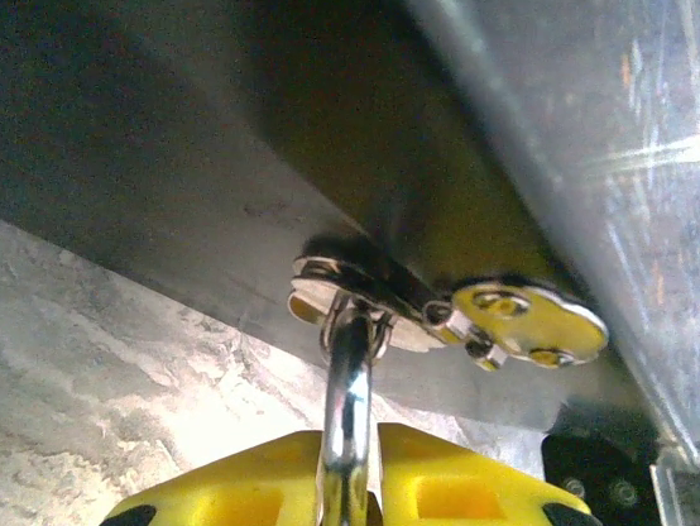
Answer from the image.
Operator: Could you check which is nearer to the camera, the spot at column 426, row 267 or the spot at column 86, row 486?
Robot: In the comparison between the spot at column 426, row 267 and the spot at column 86, row 486, the closer to the camera is the spot at column 426, row 267.
Operator: Could you check which is nearer to the camera, the spot at column 399, row 455 or the spot at column 199, row 364?
Robot: In the comparison between the spot at column 399, row 455 and the spot at column 199, row 364, the closer to the camera is the spot at column 399, row 455.
Operator: Could you check which is nearer to the camera, the spot at column 197, row 295 or the spot at column 362, row 286?
Robot: In the comparison between the spot at column 197, row 295 and the spot at column 362, row 286, the closer to the camera is the spot at column 362, row 286.
Operator: need distance the spot at column 399, row 455 to the spot at column 362, row 286
Robot: A string stretched from the spot at column 399, row 455 to the spot at column 362, row 286 would measure 0.027 metres.
Operator: Can you tell if the spot at column 456, row 522 is more than 0.02 metres away from the camera?
Robot: yes
Operator: Compute the norm of the vector from the spot at column 86, row 486 to the spot at column 199, row 364.
Robot: In the real scene, the spot at column 86, row 486 and the spot at column 199, row 364 are separated by 0.032 metres, point to point.
